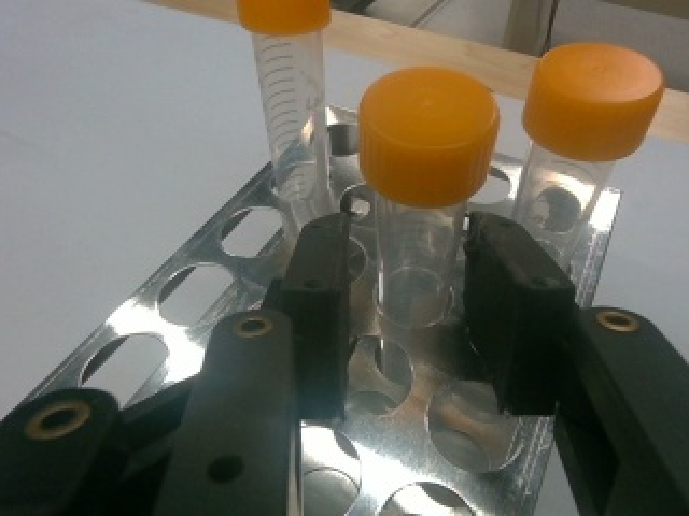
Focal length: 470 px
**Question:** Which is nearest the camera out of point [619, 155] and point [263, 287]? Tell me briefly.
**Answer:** Point [619, 155].

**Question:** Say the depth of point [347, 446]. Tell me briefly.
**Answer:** Estimated at 82 millimetres.

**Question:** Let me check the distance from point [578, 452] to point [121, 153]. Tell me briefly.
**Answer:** I'd say 271 millimetres.

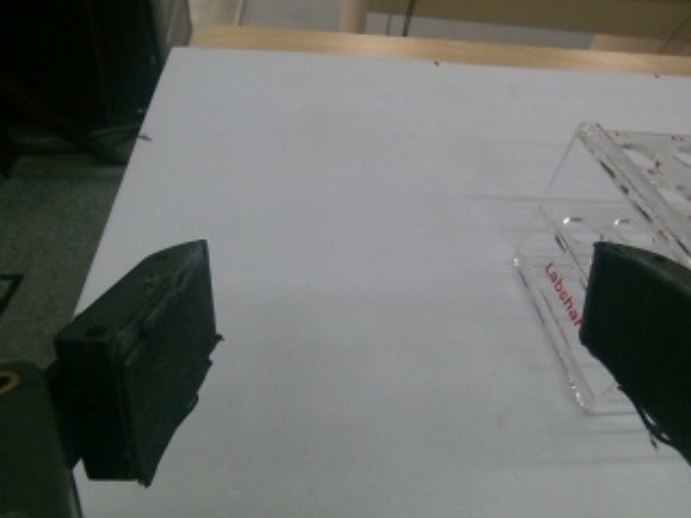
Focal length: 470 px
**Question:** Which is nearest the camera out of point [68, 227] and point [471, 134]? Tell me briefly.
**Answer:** Point [471, 134].

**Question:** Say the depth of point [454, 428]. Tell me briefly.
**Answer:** Estimated at 159 millimetres.

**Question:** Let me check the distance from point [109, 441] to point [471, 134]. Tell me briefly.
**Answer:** I'd say 277 millimetres.

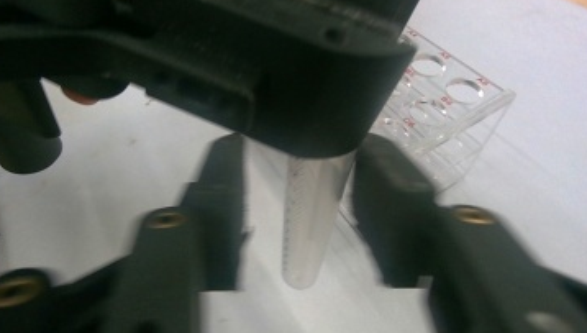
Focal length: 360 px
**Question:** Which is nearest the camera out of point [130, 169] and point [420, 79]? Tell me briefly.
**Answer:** Point [420, 79].

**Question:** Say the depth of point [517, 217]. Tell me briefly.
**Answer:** Estimated at 214 millimetres.

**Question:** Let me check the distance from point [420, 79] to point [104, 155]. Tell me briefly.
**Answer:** I'd say 215 millimetres.

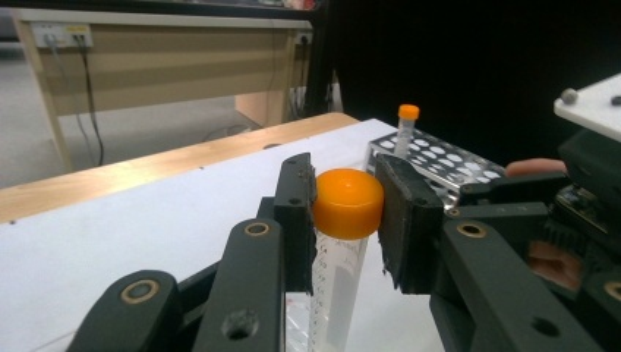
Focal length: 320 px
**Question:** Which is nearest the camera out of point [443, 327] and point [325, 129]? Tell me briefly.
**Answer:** Point [443, 327].

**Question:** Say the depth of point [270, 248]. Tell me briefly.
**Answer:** Estimated at 65 millimetres.

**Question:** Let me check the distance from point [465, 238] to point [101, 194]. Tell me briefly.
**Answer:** I'd say 433 millimetres.

